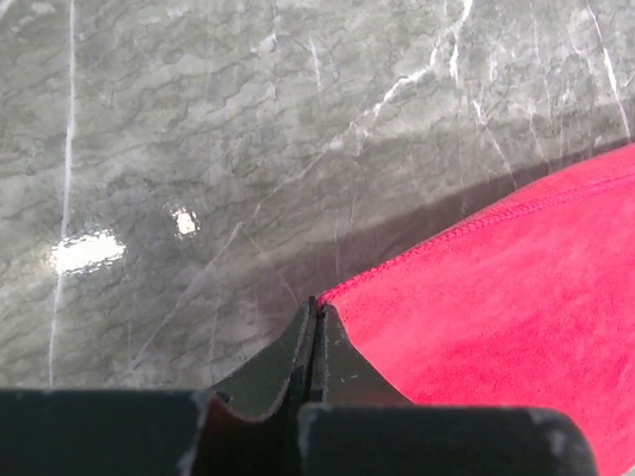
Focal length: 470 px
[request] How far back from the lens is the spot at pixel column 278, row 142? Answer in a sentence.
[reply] In this image, the depth of the spot at pixel column 278, row 142 is roughly 263 millimeters.
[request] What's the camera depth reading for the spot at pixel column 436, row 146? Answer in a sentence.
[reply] As far as I can tell, the spot at pixel column 436, row 146 is 297 millimeters from the camera.
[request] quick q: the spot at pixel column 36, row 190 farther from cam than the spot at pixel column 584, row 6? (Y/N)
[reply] N
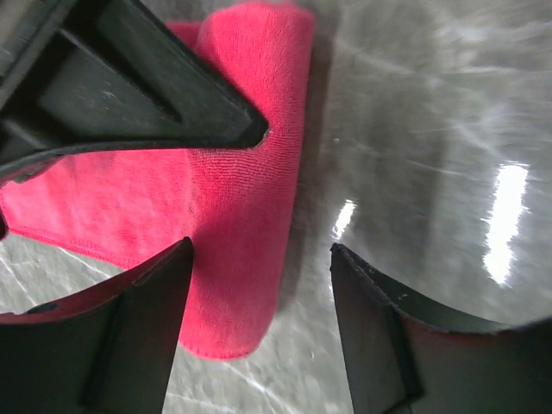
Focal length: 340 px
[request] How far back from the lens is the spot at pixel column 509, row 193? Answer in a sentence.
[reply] In this image, the depth of the spot at pixel column 509, row 193 is roughly 137 millimeters.
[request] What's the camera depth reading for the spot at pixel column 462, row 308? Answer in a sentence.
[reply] As far as I can tell, the spot at pixel column 462, row 308 is 154 millimeters from the camera.
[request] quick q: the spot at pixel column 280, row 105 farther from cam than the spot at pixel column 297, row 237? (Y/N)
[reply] N
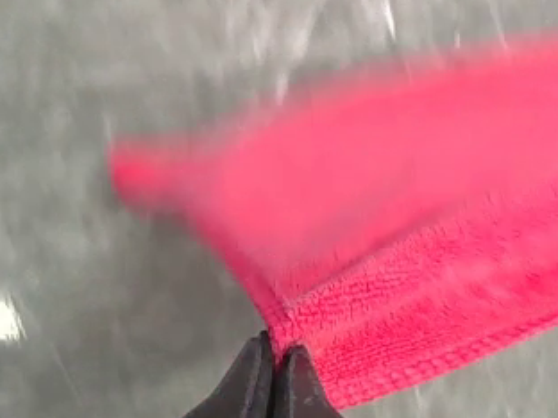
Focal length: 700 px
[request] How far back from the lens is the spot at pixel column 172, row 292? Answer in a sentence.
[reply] In this image, the depth of the spot at pixel column 172, row 292 is roughly 410 millimeters.
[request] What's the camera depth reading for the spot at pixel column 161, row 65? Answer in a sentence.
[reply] As far as I can tell, the spot at pixel column 161, row 65 is 433 millimeters from the camera.
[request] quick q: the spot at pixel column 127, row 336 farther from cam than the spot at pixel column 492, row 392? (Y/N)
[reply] N
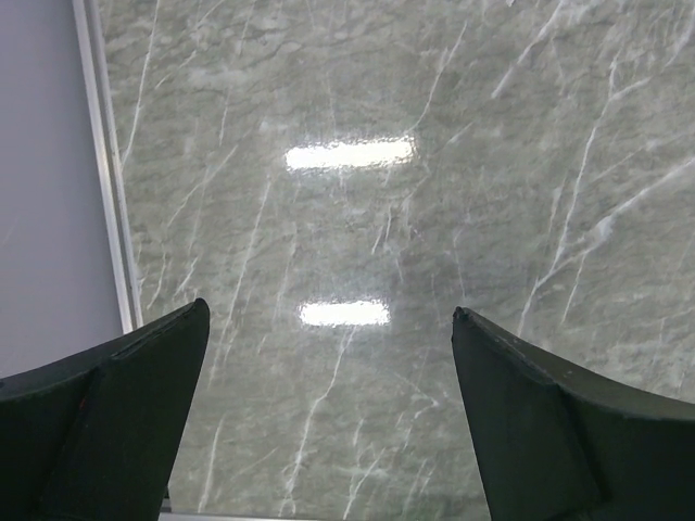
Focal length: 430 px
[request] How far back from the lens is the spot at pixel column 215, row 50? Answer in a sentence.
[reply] In this image, the depth of the spot at pixel column 215, row 50 is roughly 338 millimeters.
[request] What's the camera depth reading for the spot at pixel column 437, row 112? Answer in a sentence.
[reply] As far as I can tell, the spot at pixel column 437, row 112 is 324 millimeters from the camera.
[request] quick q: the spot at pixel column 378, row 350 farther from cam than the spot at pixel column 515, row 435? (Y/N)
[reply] Y
